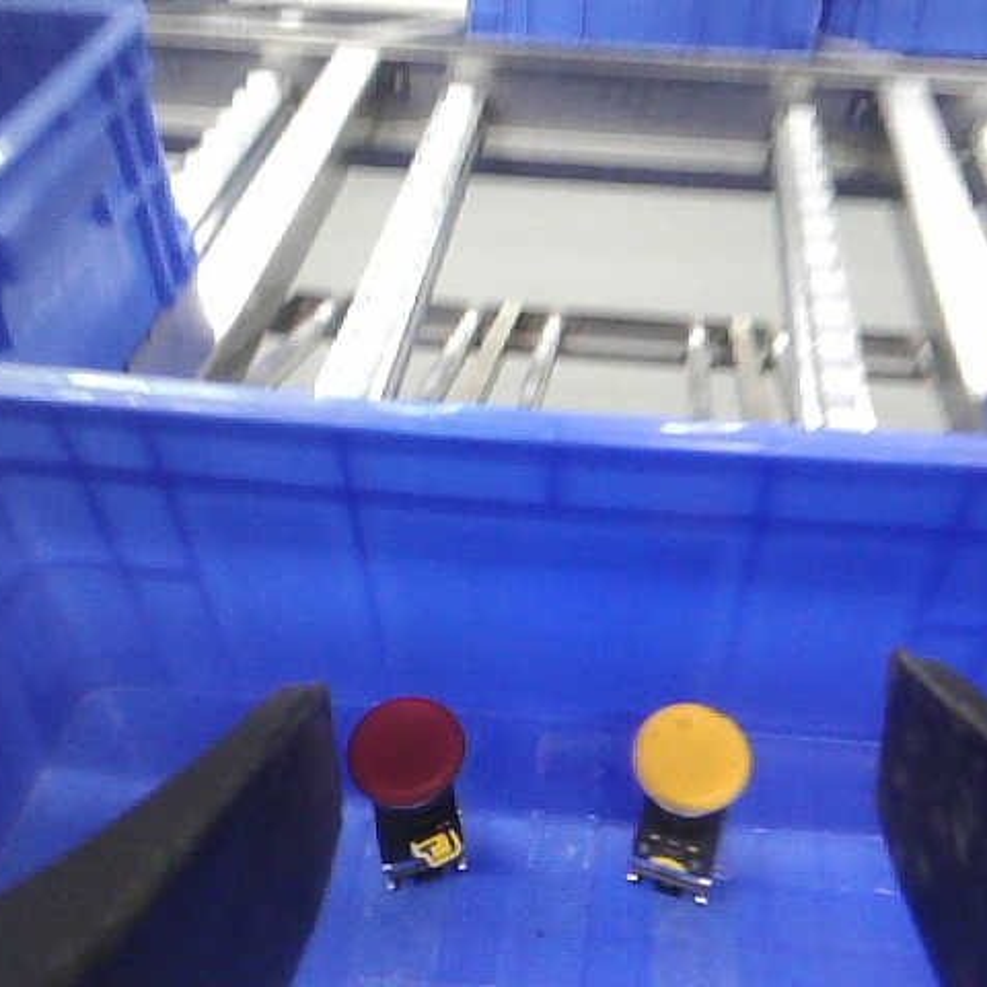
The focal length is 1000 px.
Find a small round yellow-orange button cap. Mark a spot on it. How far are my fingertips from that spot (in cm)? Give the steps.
Where the fingertips would meet: at (607, 745), depth ≈ 11.7 cm
Small round yellow-orange button cap: at (691, 751), depth ≈ 33.0 cm
Forward = object depth − fingertip depth = 33.0 − 11.7 = 21.3 cm
Right of the fingertips ≈ 2.9 cm
Down from the fingertips ≈ 6.0 cm
Distance = √(forward² + right² + down²) = √(21.3² + 2.9² + 6.0²) = 22.3 cm
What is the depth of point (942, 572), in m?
0.34
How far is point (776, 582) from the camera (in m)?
0.35
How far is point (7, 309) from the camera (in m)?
0.45
